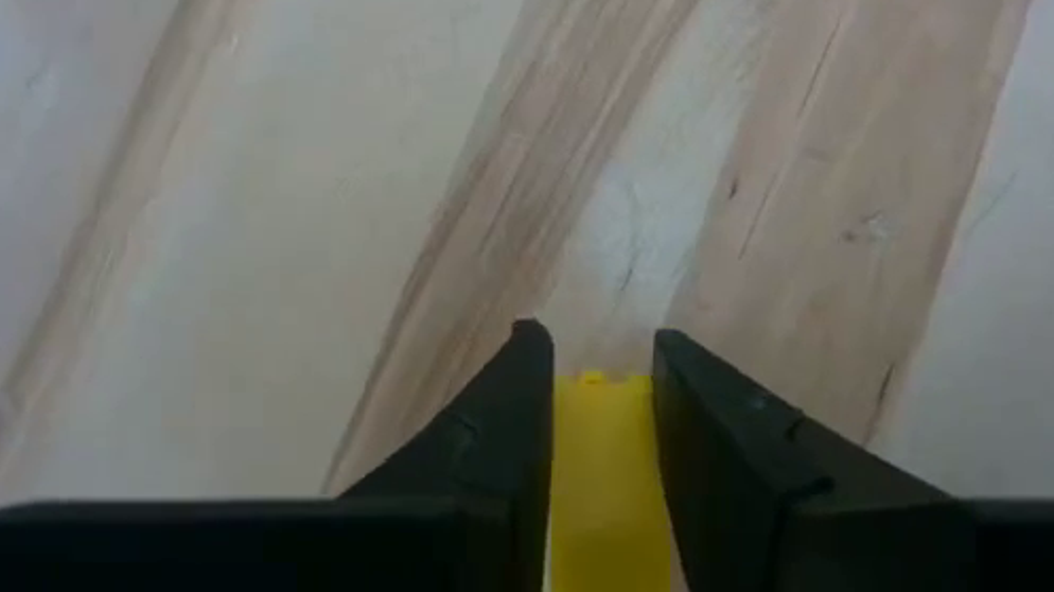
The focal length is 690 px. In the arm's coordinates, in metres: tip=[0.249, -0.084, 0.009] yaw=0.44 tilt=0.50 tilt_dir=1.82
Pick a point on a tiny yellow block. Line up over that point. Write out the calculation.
Tiny yellow block: pixel (599, 406)
Going straight down, the gripper lands at: (593, 356)
Error right in the picture ≈ -0.003 m
Error up in the picture ≈ -0.006 m
Picture right, in the arm's axes = (cos(yaw), sin(yaw)) = (cos(0.44), sin(0.44)) = (0.905, 0.426)
Picture up, in the arm's axes = (-sin(yaw), cos(yaw)) = (-0.426, 0.905)
Move = error right × picture right + error up × picture up = -0.003 × (0.905, 0.426) + (-0.006) × (-0.426, 0.905) = (0.000, -0.007) m
Target = tip + move = (0.249, -0.084) + (0.000, -0.007) = (0.249, -0.091) m
Distance to move = √(0.000² + (-0.007)²) = 0.007 m
Lined up before the move (within 0.02 m)? 0.007 < 0.02, so yes
